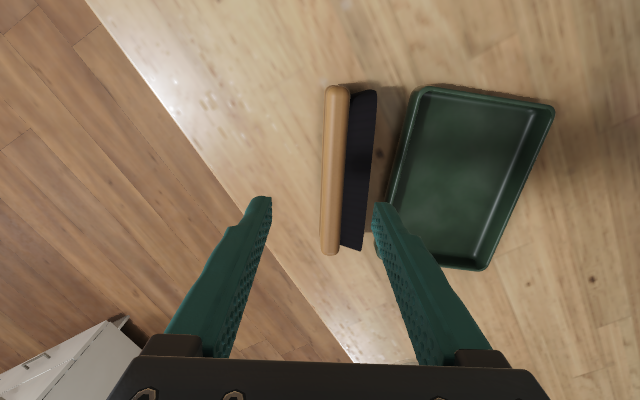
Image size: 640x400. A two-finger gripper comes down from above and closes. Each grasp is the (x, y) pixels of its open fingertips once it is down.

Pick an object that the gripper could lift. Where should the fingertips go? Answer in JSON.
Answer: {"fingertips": [[311, 169], [376, 171]]}

